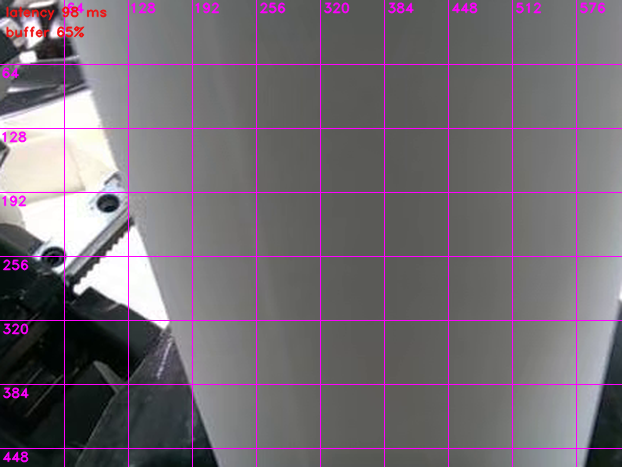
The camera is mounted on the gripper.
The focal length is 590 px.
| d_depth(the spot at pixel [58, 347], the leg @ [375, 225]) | 90 mm. |
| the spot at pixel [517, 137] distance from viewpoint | 41 mm. |
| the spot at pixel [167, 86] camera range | 42 mm. |
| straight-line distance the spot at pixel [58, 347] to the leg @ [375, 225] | 113 mm. |
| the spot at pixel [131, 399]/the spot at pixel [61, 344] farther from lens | The spot at pixel [61, 344]. |
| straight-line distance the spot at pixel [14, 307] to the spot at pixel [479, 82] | 115 mm. |
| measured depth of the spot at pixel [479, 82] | 38 mm. |
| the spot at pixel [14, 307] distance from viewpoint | 124 mm. |
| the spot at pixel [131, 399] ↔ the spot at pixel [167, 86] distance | 39 mm. |
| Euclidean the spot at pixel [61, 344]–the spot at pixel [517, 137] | 122 mm. |
